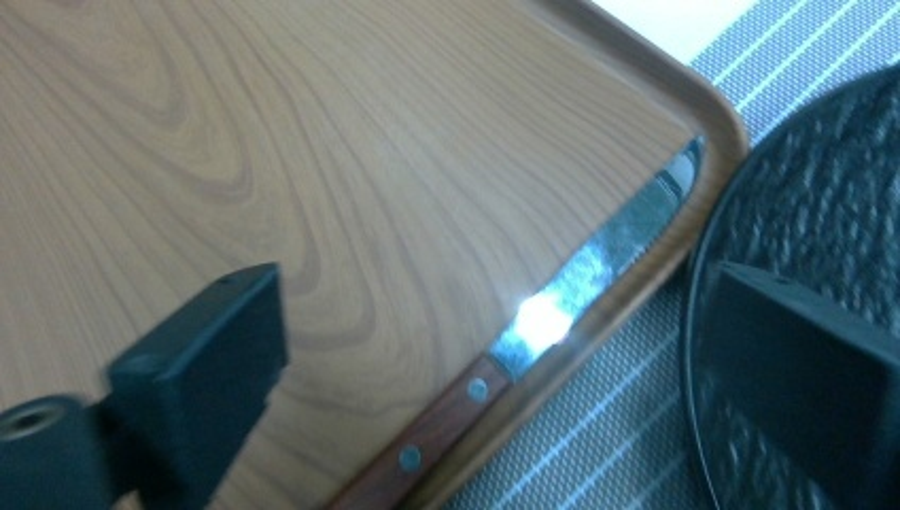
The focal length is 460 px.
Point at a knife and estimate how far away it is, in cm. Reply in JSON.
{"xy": [550, 311], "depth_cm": 14.8}
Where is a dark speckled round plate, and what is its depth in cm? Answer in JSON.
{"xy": [805, 222], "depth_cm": 13.6}
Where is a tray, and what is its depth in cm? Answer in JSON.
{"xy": [397, 143], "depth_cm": 17.3}
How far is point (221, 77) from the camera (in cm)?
19.0
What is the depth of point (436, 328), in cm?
15.2
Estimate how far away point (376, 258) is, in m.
0.160
